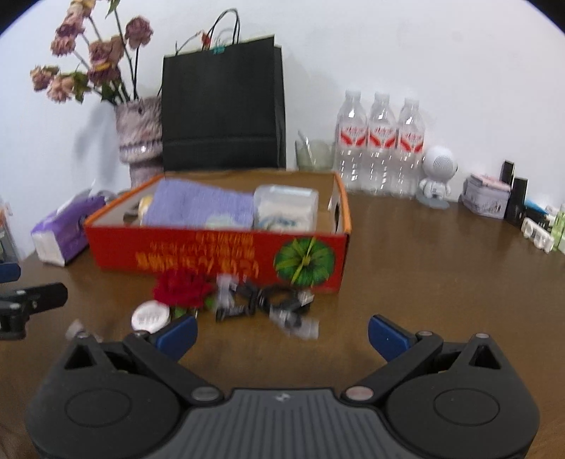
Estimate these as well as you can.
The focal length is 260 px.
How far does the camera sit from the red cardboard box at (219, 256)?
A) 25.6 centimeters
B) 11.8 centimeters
A
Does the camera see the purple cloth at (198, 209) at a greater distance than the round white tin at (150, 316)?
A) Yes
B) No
A
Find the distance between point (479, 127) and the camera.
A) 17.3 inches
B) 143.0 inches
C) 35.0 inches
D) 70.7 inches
A
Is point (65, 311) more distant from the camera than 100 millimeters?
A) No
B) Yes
B
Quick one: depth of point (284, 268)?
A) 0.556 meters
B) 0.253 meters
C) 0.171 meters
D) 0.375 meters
B
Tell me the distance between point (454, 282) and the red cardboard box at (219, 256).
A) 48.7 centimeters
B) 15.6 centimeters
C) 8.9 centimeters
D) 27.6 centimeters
D
